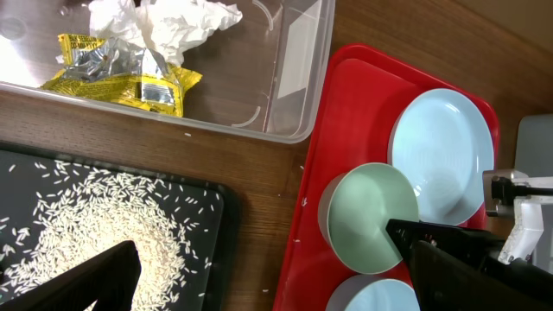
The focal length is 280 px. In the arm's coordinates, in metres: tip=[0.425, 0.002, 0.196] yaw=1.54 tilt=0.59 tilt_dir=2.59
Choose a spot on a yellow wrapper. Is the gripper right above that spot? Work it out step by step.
Yellow wrapper: pixel (117, 89)
Spot straight below the gripper: (212, 198)
Offset right in the image ≈ -0.084 m
Offset up in the image ≈ 0.096 m
Image right, in the arm's axes = (cos(yaw), sin(yaw)) = (cos(1.54), sin(1.54)) = (0.031, 1.000)
Image up, in the arm's axes = (-sin(yaw), cos(yaw)) = (-1.000, 0.031)
Move = offset right · image right + offset up · image up = -0.084 · (0.031, 1.000) + 0.096 · (-1.000, 0.031) = (-0.099, -0.081) m
Target = tip + move = (0.425, 0.002) + (-0.099, -0.081) = (0.326, -0.079) m
Length of the move = √((-0.099)² + (-0.081)²) = 0.128 m
Lined up (within 0.02 m)? 0.128 ≥ 0.02, so no
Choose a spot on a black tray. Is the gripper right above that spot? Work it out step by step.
Black tray: pixel (23, 181)
Spot straight below the gripper: (212, 198)
Offset right in the image ≈ -0.159 m
Offset up in the image ≈ 0.016 m
Image right, in the arm's axes = (cos(yaw), sin(yaw)) = (cos(1.54), sin(1.54)) = (0.031, 1.000)
Image up, in the arm's axes = (-sin(yaw), cos(yaw)) = (-1.000, 0.031)
Move = offset right · image right + offset up · image up = -0.159 · (0.031, 1.000) + 0.016 · (-1.000, 0.031) = (-0.021, -0.159) m
Target = tip + move = (0.425, 0.002) + (-0.021, -0.159) = (0.404, -0.157) m
Length of the move = √((-0.021)² + (-0.159)²) = 0.160 m
Lined up (within 0.02 m)? 0.160 ≥ 0.02, so no
